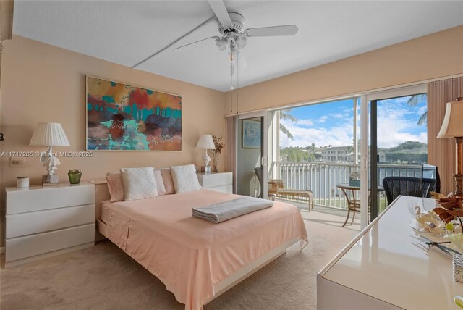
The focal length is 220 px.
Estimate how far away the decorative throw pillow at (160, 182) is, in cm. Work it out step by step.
Edges: (157, 169), (162, 195)
Physical size ≈ 40.7 cm
Size in pixels = sqrt((162 - 157)^2 + (195 - 169)^2) = 26 px
Depth = focal length * physical size / size in pixels = 220 * 40.7 / 26 = 344.4 cm
